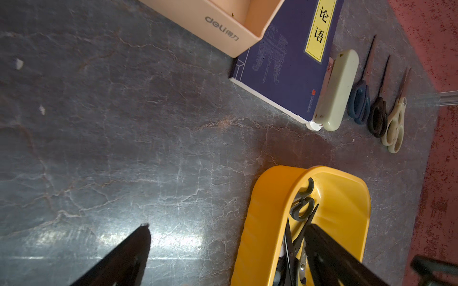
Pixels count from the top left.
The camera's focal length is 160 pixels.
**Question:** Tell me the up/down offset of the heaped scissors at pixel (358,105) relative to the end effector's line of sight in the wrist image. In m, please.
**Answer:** 0.012 m up.

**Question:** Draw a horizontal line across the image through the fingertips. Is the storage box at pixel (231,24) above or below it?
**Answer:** Above.

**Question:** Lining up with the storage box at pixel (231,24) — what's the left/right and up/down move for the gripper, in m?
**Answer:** 0.003 m right / 0.108 m up.

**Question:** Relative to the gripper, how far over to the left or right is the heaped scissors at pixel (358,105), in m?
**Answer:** 0.239 m right.

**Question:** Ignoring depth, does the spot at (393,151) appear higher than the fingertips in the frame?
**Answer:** Yes.

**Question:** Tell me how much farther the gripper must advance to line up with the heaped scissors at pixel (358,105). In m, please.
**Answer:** Around 0.226 m.

